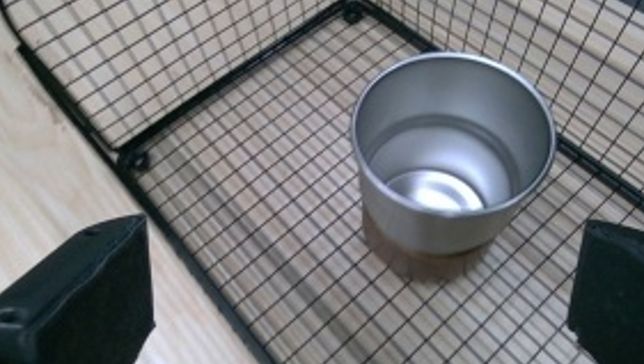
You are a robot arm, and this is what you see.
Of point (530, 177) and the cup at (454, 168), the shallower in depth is point (530, 177).
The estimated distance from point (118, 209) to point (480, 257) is 20.8 cm.
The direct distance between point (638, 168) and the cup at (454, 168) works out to 10.7 cm.
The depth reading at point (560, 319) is 24.3 cm.
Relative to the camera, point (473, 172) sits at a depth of 26.0 cm.
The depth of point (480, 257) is 25.2 cm.
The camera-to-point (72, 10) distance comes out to 39.2 cm.
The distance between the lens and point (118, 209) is 29.6 cm.
